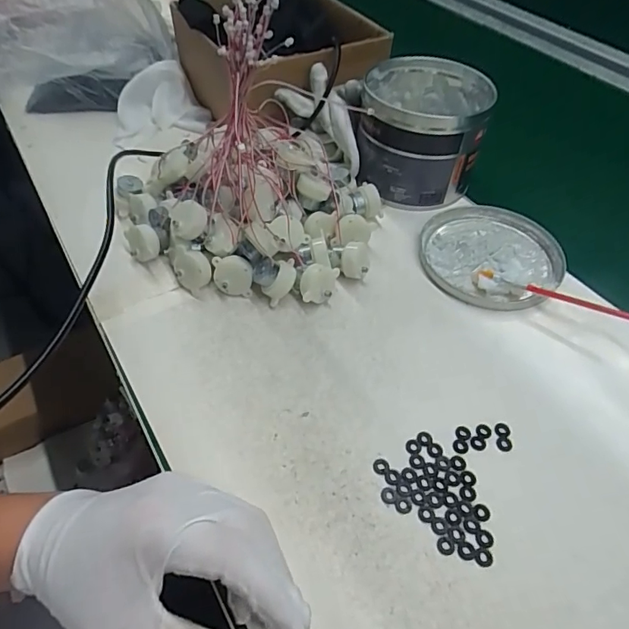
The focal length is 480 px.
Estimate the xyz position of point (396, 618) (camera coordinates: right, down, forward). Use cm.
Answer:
(4.5, 16.6, 26.2)

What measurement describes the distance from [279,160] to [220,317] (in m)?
0.152

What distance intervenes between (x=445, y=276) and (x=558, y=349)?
11.2 centimetres

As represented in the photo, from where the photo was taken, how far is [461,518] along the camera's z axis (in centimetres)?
29.8

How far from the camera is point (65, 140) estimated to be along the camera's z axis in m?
0.567

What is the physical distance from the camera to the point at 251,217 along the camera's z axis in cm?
40.2

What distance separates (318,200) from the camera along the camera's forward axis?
1.465ft

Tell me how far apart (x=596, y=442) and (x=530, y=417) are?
4.6 centimetres

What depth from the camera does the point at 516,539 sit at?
0.292 meters

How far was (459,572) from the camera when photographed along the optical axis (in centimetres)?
27.9

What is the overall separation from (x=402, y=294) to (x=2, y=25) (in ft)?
1.727

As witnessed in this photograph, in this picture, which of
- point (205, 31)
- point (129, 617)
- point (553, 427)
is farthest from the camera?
point (205, 31)

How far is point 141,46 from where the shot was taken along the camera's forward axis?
57.7 centimetres

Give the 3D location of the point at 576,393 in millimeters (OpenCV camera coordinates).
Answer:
(198, 60, 362)

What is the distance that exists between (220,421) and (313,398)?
6.9 centimetres

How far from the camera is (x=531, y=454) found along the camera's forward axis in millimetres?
330

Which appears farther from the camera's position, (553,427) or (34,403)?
(34,403)

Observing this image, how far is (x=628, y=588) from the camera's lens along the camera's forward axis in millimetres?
278

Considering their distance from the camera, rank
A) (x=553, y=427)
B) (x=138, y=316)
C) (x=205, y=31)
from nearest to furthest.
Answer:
1. (x=553, y=427)
2. (x=138, y=316)
3. (x=205, y=31)

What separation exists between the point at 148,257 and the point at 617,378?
400 mm

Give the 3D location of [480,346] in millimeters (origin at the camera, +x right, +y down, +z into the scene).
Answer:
(134, 26, 386)

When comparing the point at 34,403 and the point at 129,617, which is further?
the point at 34,403

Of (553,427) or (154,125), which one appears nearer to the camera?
(553,427)
